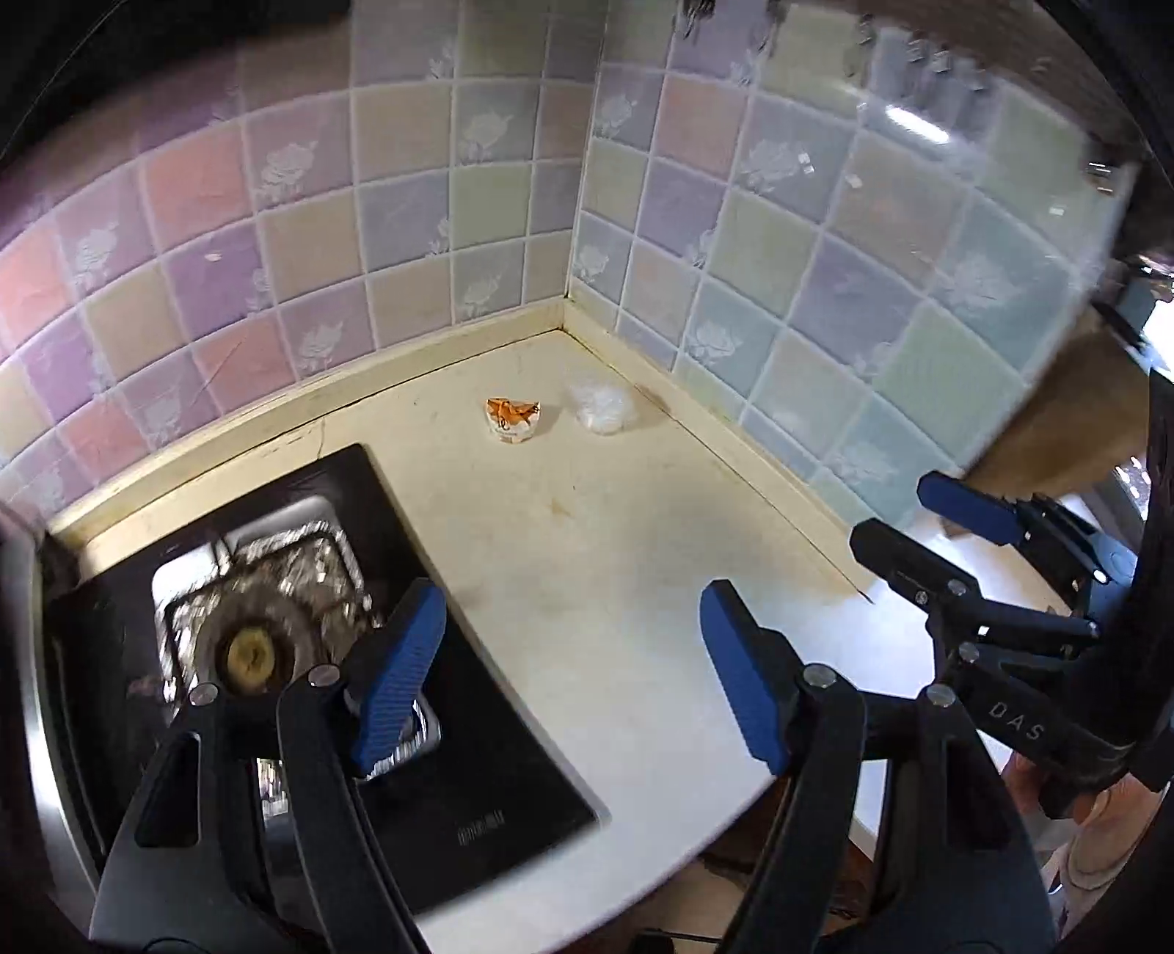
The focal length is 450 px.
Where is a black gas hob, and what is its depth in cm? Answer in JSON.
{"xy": [470, 793], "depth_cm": 26.2}
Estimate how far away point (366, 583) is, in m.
0.350
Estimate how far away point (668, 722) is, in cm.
32.2
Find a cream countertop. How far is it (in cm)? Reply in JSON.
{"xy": [602, 558], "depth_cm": 41.3}
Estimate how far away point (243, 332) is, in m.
0.360
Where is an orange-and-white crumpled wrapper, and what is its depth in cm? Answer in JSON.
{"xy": [512, 420], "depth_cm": 47.7}
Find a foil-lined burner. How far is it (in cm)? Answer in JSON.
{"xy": [257, 632], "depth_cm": 27.7}
